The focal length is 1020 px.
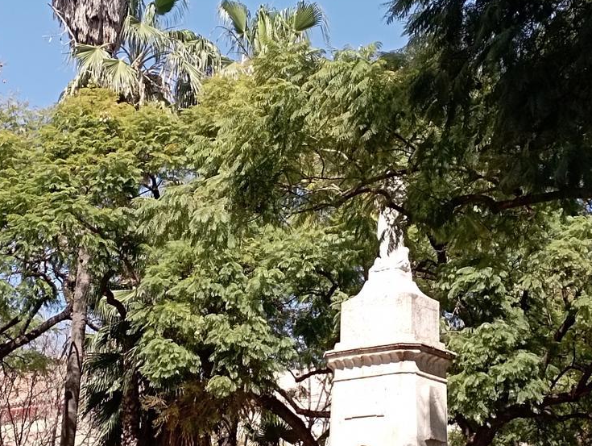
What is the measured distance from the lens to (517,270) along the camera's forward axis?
803 inches

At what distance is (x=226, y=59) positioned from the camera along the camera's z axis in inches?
1102

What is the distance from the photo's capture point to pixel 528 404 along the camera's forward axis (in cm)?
1957

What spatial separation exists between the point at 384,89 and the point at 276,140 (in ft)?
5.99

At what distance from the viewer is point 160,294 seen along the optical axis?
68.0 feet

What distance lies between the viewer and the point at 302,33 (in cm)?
2687

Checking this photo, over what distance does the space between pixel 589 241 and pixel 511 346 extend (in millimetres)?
2780

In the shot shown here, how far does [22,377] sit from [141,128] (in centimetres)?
999

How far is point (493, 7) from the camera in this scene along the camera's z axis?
8.71 metres

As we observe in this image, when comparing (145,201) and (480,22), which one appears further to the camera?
(145,201)

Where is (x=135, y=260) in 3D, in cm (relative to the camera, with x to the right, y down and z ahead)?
(-343, 82, 2204)

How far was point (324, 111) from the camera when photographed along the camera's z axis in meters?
13.2

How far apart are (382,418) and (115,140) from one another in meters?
10.2

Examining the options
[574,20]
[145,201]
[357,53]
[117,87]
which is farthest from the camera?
[117,87]

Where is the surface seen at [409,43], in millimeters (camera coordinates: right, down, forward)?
(1134, -1788, 10235)

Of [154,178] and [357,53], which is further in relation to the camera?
[154,178]

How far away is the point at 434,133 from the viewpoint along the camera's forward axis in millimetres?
10896

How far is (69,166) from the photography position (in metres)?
21.2

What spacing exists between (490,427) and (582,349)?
2.87 meters

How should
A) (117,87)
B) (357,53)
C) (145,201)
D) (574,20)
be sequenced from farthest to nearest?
(117,87) → (145,201) → (357,53) → (574,20)

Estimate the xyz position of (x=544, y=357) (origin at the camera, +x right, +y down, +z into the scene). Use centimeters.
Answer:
(494, 267, 1997)

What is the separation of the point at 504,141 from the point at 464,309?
11.2 m
